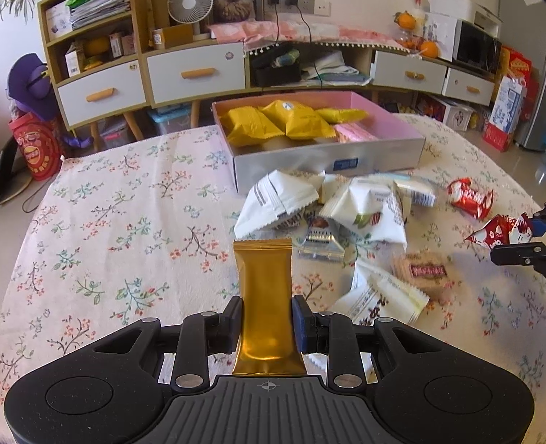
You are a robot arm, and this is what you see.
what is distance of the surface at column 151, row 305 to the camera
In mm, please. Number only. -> 195
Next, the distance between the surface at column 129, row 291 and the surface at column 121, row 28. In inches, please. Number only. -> 46.3
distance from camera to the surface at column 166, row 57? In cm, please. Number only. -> 80.3
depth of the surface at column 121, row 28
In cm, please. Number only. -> 78.7
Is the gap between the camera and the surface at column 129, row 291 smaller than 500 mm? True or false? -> true
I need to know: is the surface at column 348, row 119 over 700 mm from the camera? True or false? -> false
